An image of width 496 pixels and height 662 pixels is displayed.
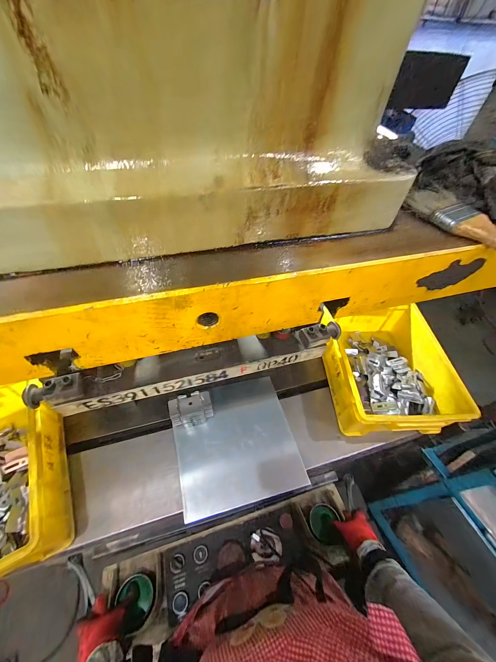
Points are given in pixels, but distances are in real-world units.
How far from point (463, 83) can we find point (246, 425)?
1.606m

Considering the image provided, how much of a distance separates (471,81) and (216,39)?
5.060ft

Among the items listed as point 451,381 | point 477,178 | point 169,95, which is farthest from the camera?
point 451,381

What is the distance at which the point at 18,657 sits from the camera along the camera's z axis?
42.29 inches

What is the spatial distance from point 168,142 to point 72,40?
6.9cm

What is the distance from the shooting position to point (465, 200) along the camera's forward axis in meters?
0.354

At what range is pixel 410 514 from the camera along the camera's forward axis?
1.263 meters

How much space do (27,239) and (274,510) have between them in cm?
70.5

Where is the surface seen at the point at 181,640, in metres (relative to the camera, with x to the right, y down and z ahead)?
(-0.104, 0.487, 0.405)

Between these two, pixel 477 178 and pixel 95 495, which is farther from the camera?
pixel 95 495

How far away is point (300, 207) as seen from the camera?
0.255 metres

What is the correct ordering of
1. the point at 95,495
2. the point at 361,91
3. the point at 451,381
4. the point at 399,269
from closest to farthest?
the point at 361,91
the point at 399,269
the point at 95,495
the point at 451,381

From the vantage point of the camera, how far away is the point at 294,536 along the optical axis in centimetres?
59.3

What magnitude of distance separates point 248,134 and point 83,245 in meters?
0.170

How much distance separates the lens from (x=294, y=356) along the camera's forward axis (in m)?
0.614

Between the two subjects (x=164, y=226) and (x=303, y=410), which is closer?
(x=164, y=226)

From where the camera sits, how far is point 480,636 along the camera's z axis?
100.6 cm

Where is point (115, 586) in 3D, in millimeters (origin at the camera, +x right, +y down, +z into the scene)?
(-267, 515, 520)

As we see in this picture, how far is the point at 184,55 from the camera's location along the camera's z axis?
170 mm

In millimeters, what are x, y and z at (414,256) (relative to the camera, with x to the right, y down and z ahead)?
(183, -82, 283)

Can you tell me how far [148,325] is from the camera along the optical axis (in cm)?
24.7

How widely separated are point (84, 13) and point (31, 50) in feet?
0.123

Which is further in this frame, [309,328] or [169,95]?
[309,328]
